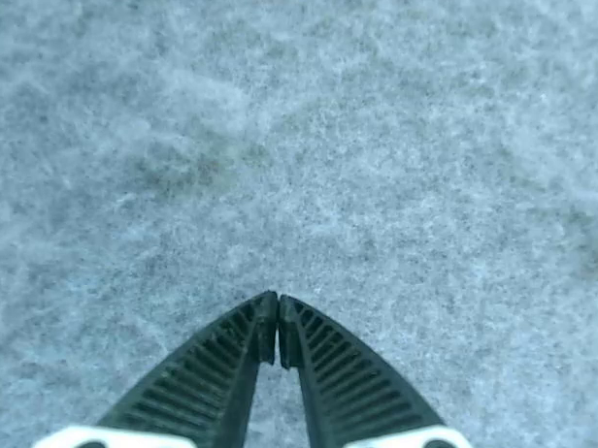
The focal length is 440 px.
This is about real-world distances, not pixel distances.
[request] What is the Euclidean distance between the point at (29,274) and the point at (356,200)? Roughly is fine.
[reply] Straight line: 105 mm.
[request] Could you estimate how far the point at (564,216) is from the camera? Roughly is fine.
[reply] Depth: 136 mm.
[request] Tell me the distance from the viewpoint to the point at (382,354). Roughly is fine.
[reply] 133 mm or so.
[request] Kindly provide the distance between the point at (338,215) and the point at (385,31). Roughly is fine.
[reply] Roughly 65 mm.
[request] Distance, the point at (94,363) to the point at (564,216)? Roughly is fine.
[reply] Around 152 mm.
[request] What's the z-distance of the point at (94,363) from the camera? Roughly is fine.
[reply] 135 mm.
